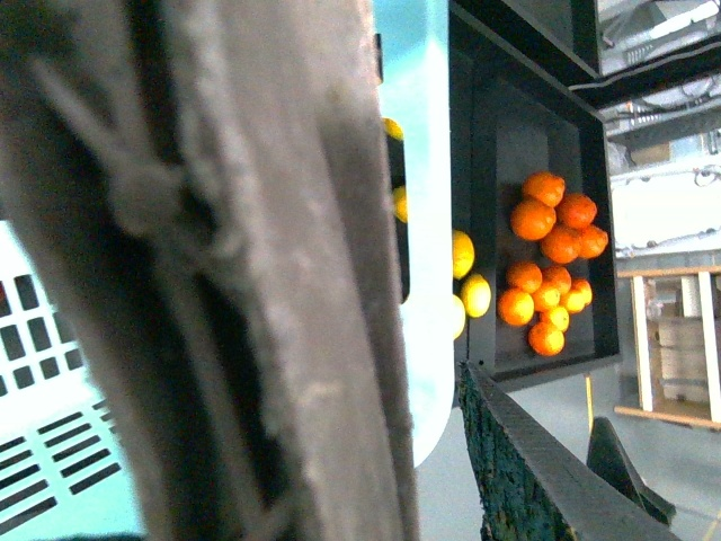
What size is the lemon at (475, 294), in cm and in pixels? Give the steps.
Actual size ≈ 7.7 cm
Endpoints: (475, 274), (475, 317)
Apparent size = 317 - 274 = 43 px
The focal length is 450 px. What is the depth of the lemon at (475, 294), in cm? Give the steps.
Depth = focal length × actual size / apparent size = 450 × 7.7 / 43 = 80.6 cm
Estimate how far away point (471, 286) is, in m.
0.783
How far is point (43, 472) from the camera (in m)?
0.242
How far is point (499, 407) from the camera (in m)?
0.083
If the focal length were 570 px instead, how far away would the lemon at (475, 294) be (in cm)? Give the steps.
Depth = focal length × actual size / apparent size = 570 × 7.7 / 43 = 102.1 cm
